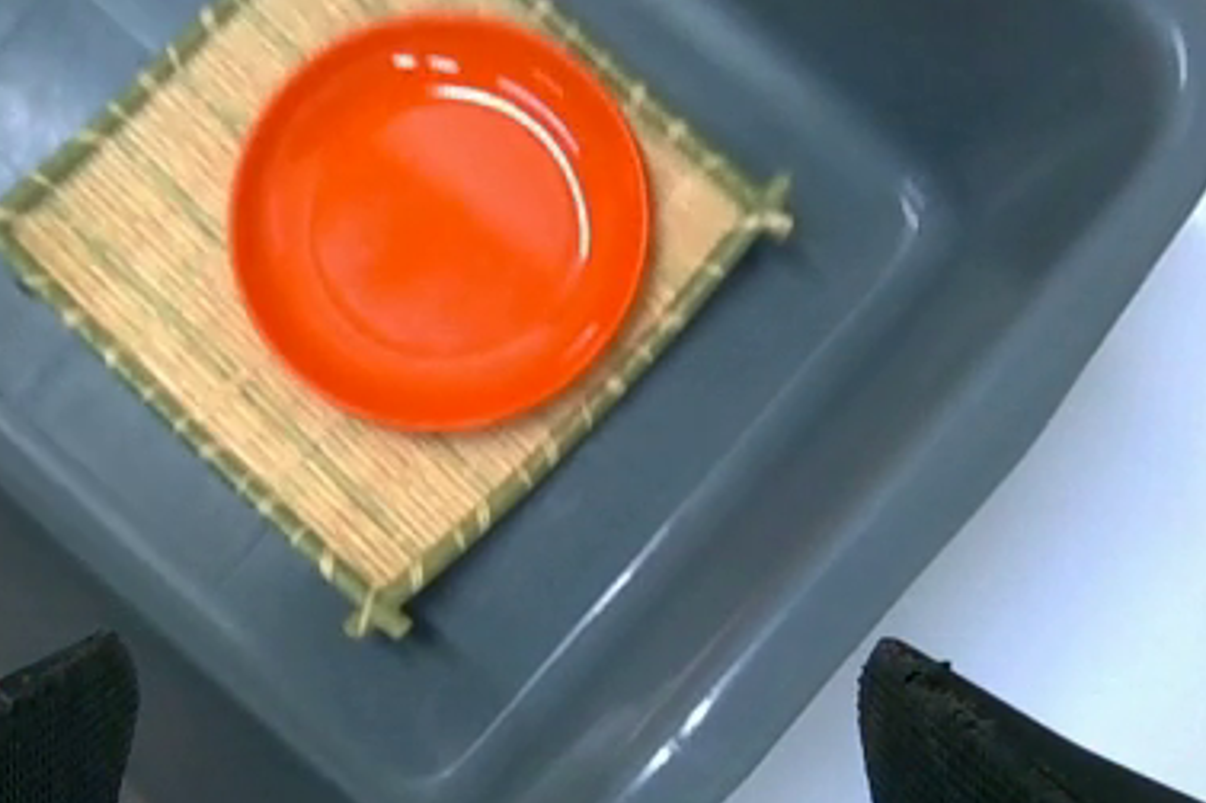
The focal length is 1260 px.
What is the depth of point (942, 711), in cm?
11.8
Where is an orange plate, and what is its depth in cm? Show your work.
Pixel: (439, 196)
Endpoints: (231, 222), (647, 222)
Apparent size = 647 − 231 = 416 px
Actual size ≈ 15.1 cm
Depth = focal length × actual size ÷ apparent size = 1260 × 15.1 ÷ 416 = 45.7 cm
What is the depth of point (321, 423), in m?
0.46
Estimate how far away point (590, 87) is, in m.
0.45
